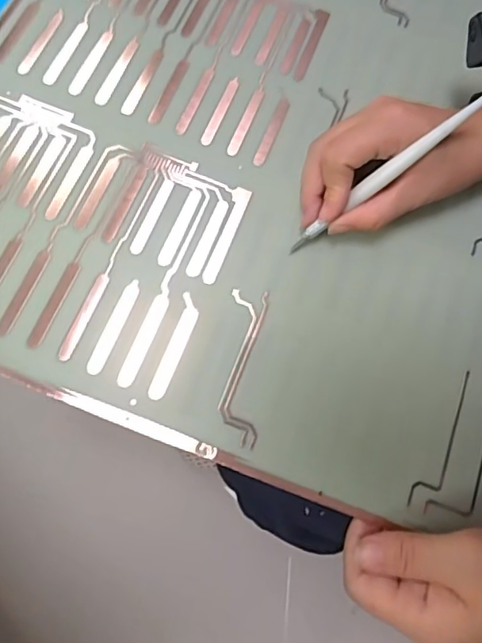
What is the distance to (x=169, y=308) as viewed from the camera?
1.046 feet

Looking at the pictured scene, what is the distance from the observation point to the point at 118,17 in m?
0.342

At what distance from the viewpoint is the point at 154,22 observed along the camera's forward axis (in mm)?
344

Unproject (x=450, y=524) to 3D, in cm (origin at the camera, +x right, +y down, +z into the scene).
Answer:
(12.1, 11.1, 30.9)

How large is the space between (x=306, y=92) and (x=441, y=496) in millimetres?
273

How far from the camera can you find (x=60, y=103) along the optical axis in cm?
34.0

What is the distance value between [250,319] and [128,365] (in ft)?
0.245

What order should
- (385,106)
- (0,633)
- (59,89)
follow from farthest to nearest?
(0,633)
(59,89)
(385,106)

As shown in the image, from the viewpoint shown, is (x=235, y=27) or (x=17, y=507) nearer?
(x=235, y=27)

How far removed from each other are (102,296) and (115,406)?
0.209 feet

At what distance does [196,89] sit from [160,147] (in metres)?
0.050

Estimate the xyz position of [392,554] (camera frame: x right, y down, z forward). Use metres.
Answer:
(0.079, 0.114, 0.283)

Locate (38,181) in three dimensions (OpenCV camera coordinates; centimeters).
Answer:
(-12.6, -9.1, 32.9)

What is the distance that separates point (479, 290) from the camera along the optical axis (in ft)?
1.070

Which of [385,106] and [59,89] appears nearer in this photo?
[385,106]

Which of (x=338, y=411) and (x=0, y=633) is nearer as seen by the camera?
(x=338, y=411)

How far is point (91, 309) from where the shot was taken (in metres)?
0.321

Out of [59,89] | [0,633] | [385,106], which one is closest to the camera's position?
[385,106]

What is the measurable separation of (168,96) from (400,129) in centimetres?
16.3

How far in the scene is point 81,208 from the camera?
0.327m

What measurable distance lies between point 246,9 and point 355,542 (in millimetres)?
352

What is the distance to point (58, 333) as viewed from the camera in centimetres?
31.8

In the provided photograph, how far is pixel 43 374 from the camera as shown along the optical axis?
0.314 m
